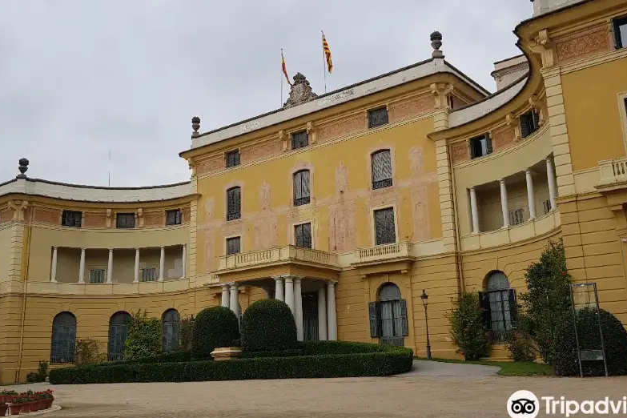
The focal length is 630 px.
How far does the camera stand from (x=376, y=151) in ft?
110

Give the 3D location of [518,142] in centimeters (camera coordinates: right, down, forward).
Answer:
(921, -300, 2790)

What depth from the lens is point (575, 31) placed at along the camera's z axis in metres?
22.0

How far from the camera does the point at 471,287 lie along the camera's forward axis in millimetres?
29409

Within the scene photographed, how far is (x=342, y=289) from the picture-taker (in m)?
33.0

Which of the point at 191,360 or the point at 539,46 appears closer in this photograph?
the point at 539,46

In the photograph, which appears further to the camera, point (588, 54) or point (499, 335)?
point (499, 335)

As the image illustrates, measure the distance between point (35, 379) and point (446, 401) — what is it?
104ft

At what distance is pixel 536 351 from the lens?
83.7 ft

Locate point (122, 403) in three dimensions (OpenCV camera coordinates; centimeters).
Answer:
(-494, 504, 1642)

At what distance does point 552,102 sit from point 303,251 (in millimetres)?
14475

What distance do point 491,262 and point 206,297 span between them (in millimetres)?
18012

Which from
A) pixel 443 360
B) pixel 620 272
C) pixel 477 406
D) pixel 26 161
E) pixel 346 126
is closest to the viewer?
pixel 477 406

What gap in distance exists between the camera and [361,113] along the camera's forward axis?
112 ft

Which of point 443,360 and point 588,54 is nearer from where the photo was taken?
point 588,54

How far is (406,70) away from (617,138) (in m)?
14.0

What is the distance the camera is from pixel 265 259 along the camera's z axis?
3178cm

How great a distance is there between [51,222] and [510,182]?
29402 mm

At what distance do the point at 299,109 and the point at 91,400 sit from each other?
2257 centimetres

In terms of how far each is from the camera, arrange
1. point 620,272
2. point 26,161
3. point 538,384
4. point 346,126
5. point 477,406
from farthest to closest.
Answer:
1. point 26,161
2. point 346,126
3. point 620,272
4. point 538,384
5. point 477,406

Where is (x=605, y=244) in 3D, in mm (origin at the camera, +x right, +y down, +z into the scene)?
(9536, 1162, 20239)

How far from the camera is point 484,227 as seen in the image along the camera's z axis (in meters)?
30.8

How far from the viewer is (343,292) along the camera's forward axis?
32901 mm
